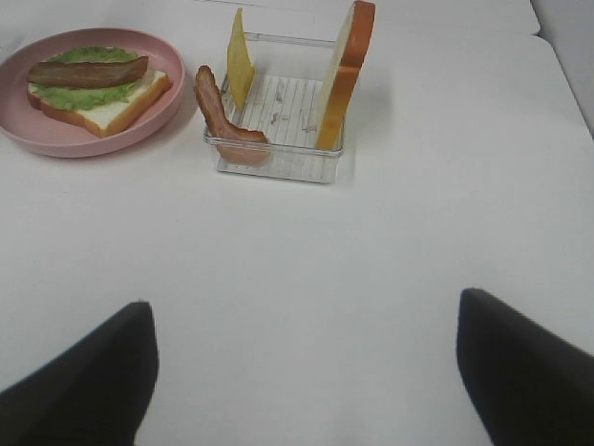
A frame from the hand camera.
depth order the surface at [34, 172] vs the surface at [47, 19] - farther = surface at [47, 19]
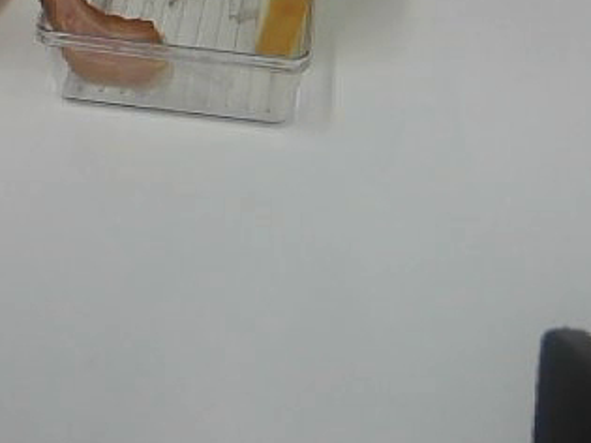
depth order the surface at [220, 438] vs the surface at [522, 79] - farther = surface at [522, 79]
